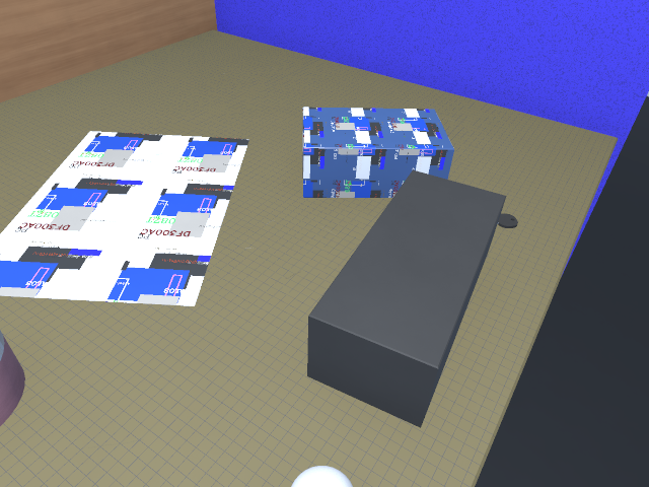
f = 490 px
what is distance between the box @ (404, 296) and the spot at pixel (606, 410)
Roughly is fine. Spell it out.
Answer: one hundred one centimetres
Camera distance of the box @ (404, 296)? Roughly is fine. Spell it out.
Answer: thirty-four centimetres
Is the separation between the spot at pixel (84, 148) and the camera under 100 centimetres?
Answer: yes
